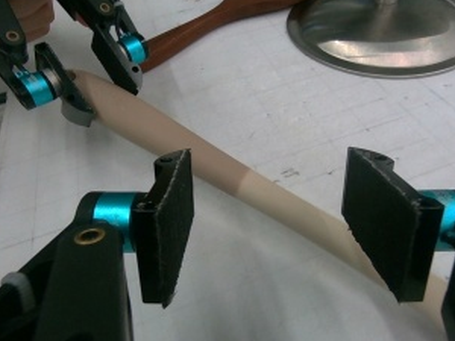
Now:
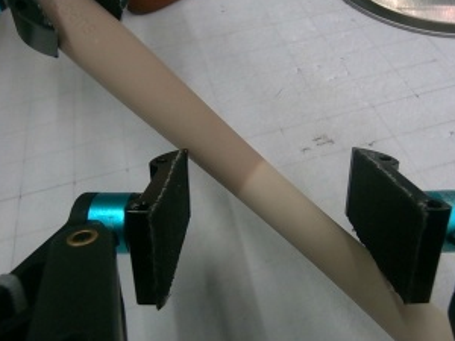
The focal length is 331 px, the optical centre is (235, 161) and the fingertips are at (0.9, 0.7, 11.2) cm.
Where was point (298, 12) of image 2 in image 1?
[265, 66]
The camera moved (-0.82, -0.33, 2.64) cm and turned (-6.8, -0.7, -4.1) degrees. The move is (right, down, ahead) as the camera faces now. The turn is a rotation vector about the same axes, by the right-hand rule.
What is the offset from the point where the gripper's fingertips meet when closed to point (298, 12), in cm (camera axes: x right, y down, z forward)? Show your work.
Match in image 1: (265, 66)
Lens distortion: small
Corrected for the turn = (265, 66) rotated by (6.8, 0.7, 4.1) degrees = (279, 24)
Shift in x = 279 - 298 = -19 px
Pixels from centre = 279 - 235 = 44 px
Depth = (focal length * move right - pixels from centre * move ahead) / shift = (331 * (-0.82) - 44 * 2.64) / (-19) = (-271.42 - 116.16) / (-19) = -387.58 / (-19) = 20.4 cm
Right of the camera = (x - centre x) * depth / focal length = (298 - 235) * 20.4 / 331 = 3.9 cm
Down from the camera = (y - centre y) * depth / focal length = (12 - 161) * 20.4 / 331 = -9.2 cm
Offset = (right, down, depth) - fingertips = (3.9, -9.2, 20.4) - (0.9, 0.7, 11.2) = (3.0, -9.9, 9.2) cm
Between the fingers? no
